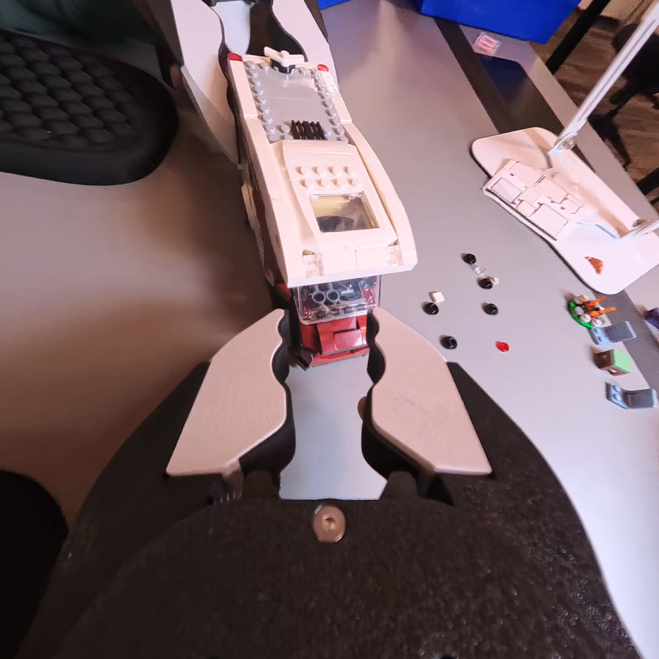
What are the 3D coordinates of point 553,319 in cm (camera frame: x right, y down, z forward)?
(20.2, -0.9, 24.9)

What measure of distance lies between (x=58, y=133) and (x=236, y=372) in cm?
23.3

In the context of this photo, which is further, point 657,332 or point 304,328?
point 657,332

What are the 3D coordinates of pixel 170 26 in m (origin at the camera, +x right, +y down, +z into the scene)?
(-0.094, -0.178, 0.163)

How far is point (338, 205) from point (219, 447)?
117mm

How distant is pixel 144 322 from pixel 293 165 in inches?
5.03

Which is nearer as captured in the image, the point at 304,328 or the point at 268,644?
the point at 268,644

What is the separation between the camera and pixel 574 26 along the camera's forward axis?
5.102 feet

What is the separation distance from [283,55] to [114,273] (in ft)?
0.554

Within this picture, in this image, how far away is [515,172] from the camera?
0.312m

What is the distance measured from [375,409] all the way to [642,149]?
364.3 cm

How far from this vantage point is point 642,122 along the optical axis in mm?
2455

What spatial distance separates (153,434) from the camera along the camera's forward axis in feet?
0.227

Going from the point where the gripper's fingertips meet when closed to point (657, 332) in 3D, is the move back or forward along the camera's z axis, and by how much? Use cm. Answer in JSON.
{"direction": "forward", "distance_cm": 12.9}

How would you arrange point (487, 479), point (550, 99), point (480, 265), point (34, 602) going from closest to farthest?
point (487, 479), point (34, 602), point (480, 265), point (550, 99)

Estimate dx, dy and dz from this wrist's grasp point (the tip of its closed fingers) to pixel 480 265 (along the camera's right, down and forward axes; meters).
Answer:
(0.139, -0.051, 0.110)

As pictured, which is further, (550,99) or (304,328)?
(550,99)

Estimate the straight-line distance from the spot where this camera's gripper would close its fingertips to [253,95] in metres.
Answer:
0.133

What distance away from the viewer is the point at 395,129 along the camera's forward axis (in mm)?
308

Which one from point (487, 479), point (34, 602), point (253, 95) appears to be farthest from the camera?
point (253, 95)

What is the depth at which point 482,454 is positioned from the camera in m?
0.065

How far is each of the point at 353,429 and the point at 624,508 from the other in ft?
0.662

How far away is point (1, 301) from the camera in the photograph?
15.7 cm

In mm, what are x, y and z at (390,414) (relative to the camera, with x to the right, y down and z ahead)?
(17, 23, 75)

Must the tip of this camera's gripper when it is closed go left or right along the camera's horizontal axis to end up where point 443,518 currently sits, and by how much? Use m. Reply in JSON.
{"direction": "right", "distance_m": 0.021}

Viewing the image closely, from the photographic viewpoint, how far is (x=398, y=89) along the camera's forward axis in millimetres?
342

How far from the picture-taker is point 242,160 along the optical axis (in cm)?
18.4
